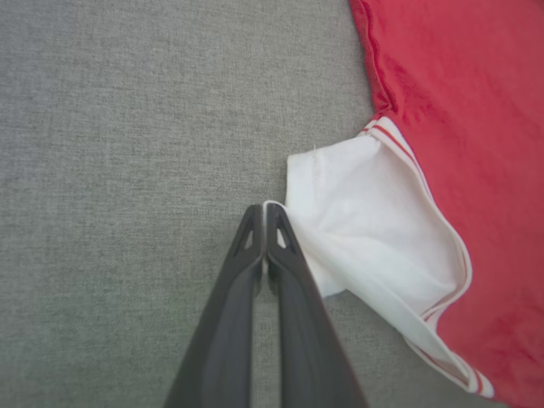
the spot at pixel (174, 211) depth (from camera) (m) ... 0.121
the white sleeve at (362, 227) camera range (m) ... 0.137
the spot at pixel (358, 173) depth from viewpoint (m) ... 0.139
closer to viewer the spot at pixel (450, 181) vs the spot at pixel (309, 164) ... spot at pixel (309, 164)
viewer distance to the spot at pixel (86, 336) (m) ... 0.105
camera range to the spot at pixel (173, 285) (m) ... 0.118
